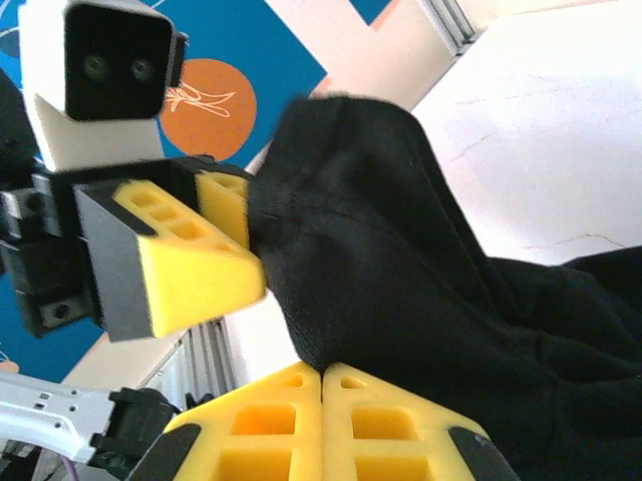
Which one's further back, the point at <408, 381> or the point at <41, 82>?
the point at <41, 82>
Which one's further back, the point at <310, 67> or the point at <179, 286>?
the point at <310, 67>
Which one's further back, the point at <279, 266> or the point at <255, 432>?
the point at <279, 266>
